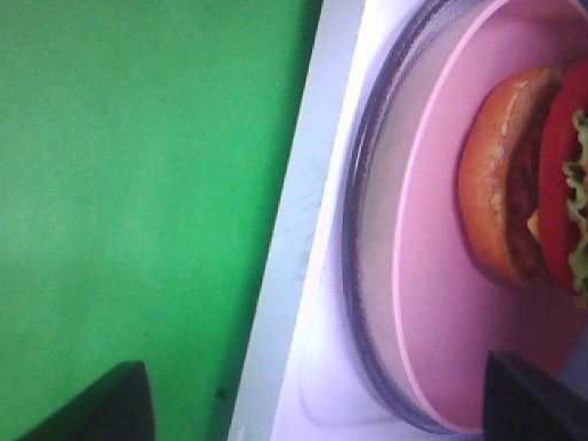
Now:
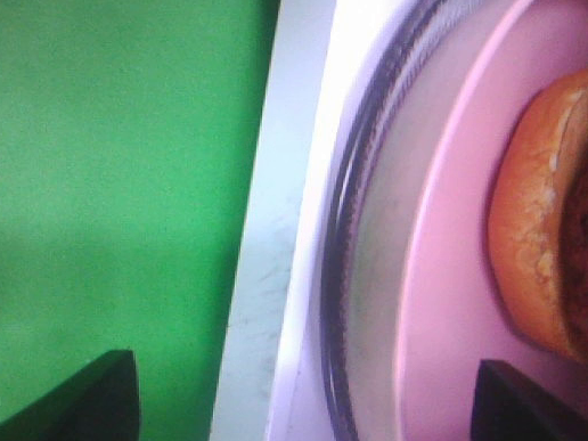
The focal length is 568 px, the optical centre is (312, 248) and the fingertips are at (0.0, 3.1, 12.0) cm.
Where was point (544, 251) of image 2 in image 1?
[495, 191]
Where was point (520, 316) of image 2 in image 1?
[477, 242]
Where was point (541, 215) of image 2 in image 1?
[494, 165]
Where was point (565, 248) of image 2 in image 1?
[509, 189]
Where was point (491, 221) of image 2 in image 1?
[461, 171]
